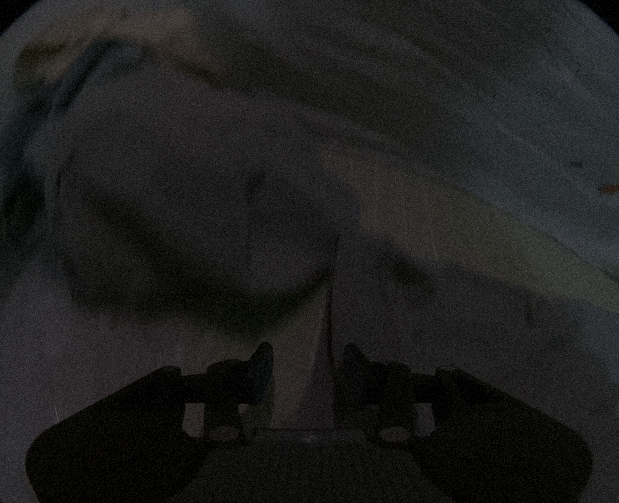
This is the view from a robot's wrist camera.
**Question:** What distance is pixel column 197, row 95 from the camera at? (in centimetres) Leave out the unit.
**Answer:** 17.9

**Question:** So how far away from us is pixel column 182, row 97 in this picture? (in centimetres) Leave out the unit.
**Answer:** 16.5

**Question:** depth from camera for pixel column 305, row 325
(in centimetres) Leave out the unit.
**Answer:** 22.0

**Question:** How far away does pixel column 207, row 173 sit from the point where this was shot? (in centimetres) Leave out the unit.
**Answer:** 15.1

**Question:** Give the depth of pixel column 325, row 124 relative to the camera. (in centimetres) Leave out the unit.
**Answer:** 40.1

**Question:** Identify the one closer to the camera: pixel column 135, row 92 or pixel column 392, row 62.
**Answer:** pixel column 135, row 92

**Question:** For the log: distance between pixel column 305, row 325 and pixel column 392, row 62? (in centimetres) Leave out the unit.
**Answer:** 35.3

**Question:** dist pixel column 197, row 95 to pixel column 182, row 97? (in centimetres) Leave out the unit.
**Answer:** 1.8

